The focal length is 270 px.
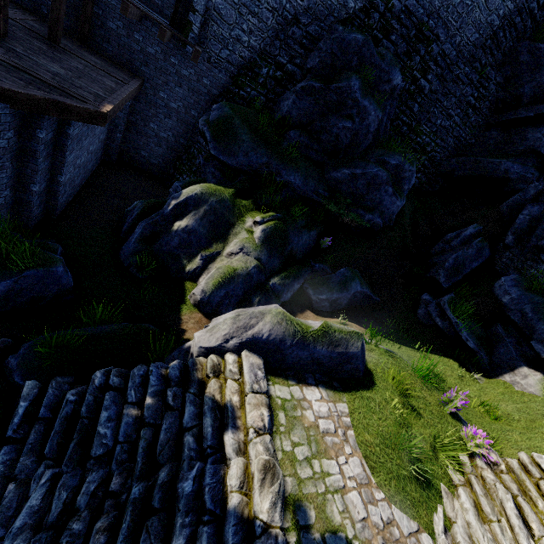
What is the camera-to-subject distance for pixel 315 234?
460 inches

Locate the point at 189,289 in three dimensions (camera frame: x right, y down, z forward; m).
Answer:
(-2.70, 0.57, 8.95)

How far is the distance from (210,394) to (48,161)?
773 cm

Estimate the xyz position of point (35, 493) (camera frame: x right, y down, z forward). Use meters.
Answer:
(-3.18, 2.97, 3.65)

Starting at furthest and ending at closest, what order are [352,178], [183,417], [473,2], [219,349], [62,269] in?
[473,2] > [352,178] > [62,269] > [219,349] > [183,417]

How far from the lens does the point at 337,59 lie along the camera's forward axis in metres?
11.4

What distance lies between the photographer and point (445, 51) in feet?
45.0

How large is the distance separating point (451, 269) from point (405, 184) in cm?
483

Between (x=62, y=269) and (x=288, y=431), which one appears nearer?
(x=288, y=431)

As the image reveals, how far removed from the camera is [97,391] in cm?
469

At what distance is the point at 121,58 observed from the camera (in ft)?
38.3

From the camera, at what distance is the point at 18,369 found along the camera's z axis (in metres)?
4.80

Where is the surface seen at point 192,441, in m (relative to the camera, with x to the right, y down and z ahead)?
(-1.22, 2.60, 4.18)

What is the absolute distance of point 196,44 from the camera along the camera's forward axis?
11961mm

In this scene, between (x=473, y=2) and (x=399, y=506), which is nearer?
(x=399, y=506)

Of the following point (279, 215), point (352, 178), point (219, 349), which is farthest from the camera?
point (352, 178)

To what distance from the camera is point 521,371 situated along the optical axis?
26.8ft

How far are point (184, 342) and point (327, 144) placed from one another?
1003 cm

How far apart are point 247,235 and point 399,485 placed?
7.64m

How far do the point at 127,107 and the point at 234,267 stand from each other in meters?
9.43

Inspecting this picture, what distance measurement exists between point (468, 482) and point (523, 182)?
17630 millimetres

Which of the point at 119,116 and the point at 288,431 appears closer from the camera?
the point at 288,431

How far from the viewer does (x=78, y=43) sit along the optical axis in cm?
1071
